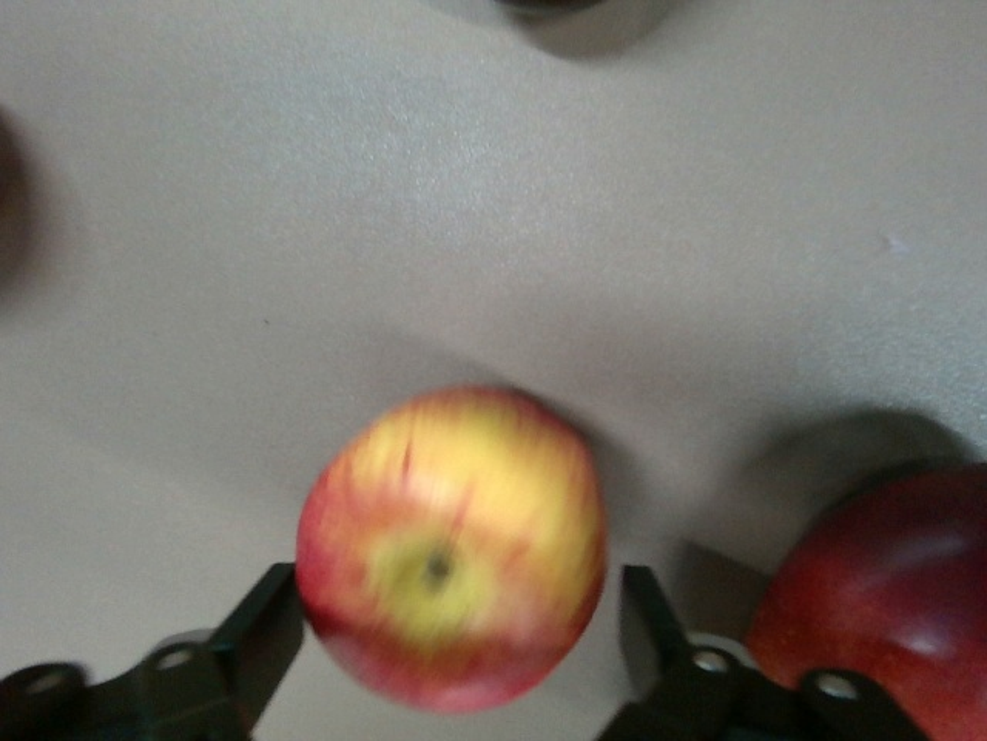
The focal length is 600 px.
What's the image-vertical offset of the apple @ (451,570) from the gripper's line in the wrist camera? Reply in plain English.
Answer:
Moving 2.5 centimetres up aligns it.
